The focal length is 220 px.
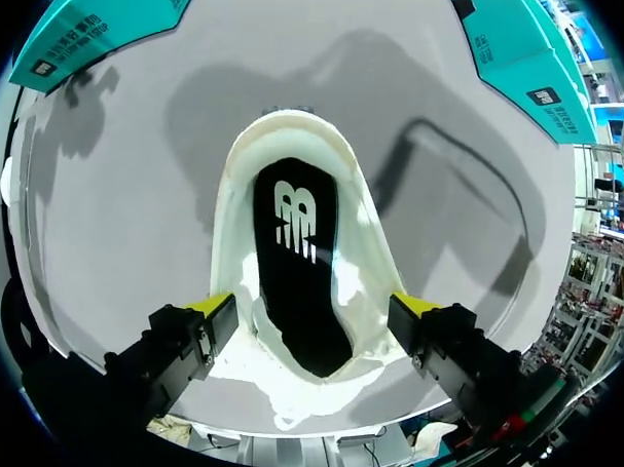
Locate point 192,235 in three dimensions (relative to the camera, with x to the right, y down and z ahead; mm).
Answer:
(-112, 3, 183)

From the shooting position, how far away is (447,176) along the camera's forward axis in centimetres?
20.0

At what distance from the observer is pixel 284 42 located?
0.499 feet

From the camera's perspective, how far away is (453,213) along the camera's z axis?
210mm

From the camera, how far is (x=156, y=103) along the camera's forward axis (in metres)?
0.150

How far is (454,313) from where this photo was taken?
0.071 meters

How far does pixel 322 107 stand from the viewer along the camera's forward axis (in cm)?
17.2

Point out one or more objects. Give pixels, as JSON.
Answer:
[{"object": "shoe", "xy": [233, 230]}]

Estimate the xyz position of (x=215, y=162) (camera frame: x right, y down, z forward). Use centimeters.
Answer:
(-8.6, -6.2, 17.2)

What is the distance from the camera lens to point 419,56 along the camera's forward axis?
0.547ft

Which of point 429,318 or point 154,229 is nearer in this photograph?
point 429,318

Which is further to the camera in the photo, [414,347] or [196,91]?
[196,91]

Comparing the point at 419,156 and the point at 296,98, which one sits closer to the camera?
the point at 296,98

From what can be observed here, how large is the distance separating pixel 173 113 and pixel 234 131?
7.3 cm

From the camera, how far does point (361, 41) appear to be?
15.8cm

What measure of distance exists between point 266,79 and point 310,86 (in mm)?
42

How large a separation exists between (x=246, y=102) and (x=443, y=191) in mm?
219

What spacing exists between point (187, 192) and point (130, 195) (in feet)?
0.249
